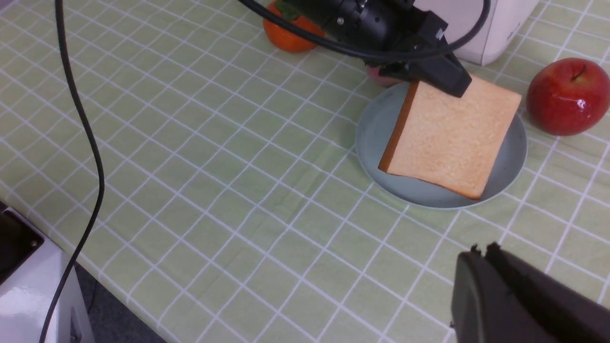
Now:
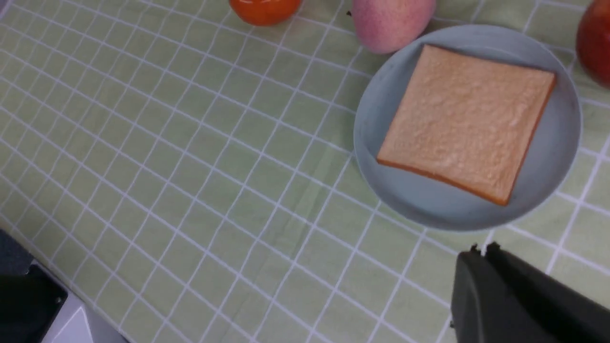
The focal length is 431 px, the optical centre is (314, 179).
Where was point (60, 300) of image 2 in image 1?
[35, 244]
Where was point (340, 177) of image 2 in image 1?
[337, 166]
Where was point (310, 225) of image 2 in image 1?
[307, 199]
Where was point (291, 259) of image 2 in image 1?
[287, 223]
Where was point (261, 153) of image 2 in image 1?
[268, 142]
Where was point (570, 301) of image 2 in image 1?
on the gripper
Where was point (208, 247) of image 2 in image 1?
[207, 208]
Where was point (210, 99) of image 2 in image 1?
[226, 96]
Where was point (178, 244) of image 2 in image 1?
[177, 204]
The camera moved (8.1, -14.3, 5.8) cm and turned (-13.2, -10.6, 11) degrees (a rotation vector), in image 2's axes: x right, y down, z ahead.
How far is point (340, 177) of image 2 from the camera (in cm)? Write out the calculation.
In image 1: (337, 166)
Lens distortion: small
With the camera's turn undone = (337, 166) rotated by (13.2, 10.6, -11) degrees = (408, 50)
Disparity in y = 50 - 177 = -127 px
Pixels from centre = 50 - 179 = -129 px
Depth = (focal length * move down - pixels from centre * move ahead) / disparity = (431 * (-14.3) - (-129) * 5.8) / (-127) = (-6163.3 - (-748.2)) / (-127) = -5415.1 / (-127) = 42.6 cm
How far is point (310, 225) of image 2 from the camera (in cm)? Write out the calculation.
In image 1: (307, 199)
Lens distortion: small
With the camera's turn undone = (307, 199) rotated by (13.2, 10.6, -11) degrees = (382, 92)
Disparity in y = 92 - 225 = -133 px
Pixels from centre = 92 - 179 = -87 px
Depth = (focal length * move down - pixels from centre * move ahead) / disparity = (431 * (-14.3) - (-87) * 5.8) / (-133) = (-6163.3 - (-504.6)) / (-133) = -5658.7 / (-133) = 42.5 cm
